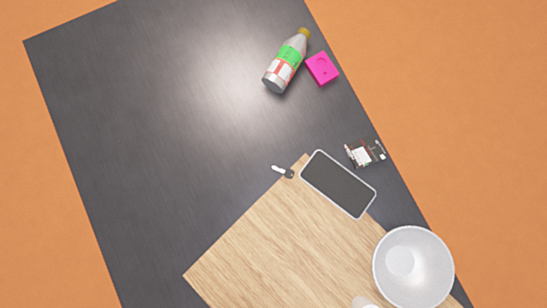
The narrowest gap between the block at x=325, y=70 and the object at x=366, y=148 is 14.2 cm.
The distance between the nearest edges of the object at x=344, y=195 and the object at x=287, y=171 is 0.9 cm.
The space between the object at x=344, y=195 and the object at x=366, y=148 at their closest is 1.1 cm.
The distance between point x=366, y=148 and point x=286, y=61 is 25.5 cm.
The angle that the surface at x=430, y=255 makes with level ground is 50°.
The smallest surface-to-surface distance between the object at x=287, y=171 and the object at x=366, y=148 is 12.5 cm.
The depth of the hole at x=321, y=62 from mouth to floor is 0.6 cm.
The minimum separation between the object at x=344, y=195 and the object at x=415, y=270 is 5.6 cm.
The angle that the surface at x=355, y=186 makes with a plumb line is 90°.
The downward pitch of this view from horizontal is 81°.
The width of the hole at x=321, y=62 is 2.5 cm.
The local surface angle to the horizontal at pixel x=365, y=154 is 22°.
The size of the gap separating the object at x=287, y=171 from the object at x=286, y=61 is 16.3 cm.
